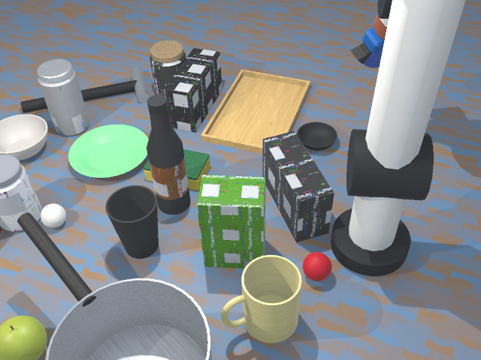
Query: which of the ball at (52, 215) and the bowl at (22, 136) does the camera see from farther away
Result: bowl
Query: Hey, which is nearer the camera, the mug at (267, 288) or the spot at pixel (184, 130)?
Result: mug at (267, 288)
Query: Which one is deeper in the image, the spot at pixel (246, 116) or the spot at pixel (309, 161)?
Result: spot at pixel (246, 116)
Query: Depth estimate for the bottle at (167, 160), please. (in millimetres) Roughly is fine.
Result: 857
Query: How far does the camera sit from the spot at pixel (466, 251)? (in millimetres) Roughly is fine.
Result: 874
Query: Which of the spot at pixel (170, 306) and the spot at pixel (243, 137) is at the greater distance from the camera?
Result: spot at pixel (243, 137)
